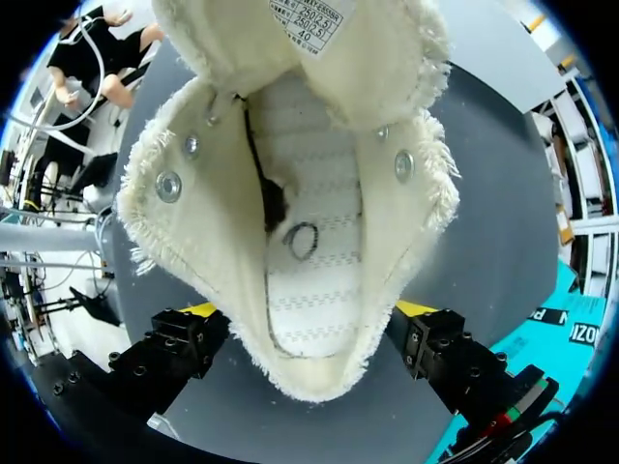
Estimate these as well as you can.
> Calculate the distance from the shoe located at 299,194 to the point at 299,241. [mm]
30 millimeters.
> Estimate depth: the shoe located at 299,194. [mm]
132 millimeters.
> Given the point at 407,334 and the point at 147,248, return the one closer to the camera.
The point at 147,248.
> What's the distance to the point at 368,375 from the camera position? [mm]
137 millimeters.
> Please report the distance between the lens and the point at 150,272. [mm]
137 millimeters.
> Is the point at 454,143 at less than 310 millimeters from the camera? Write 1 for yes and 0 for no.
1
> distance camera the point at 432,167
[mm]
43 millimeters.
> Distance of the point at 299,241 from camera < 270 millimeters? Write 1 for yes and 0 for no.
1
